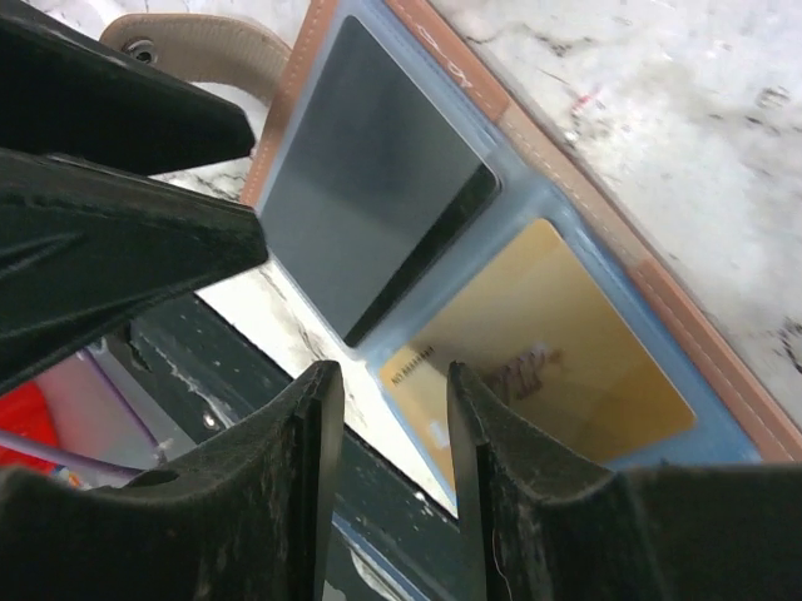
The tan credit card lies roughly 4.0cm from the fingertips.
